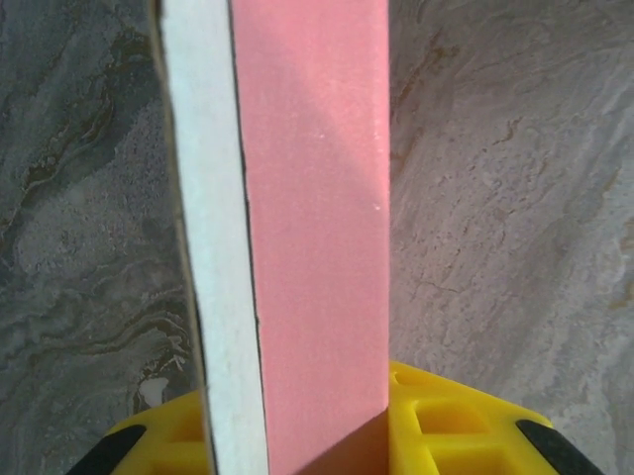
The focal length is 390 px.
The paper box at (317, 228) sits 54 millimeters from the camera.
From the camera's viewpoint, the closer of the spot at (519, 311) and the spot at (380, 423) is the spot at (380, 423).
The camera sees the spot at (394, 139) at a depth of 188 millimeters.
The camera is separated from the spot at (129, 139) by 223 millimeters.
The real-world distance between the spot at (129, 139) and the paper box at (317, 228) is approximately 210 millimeters.
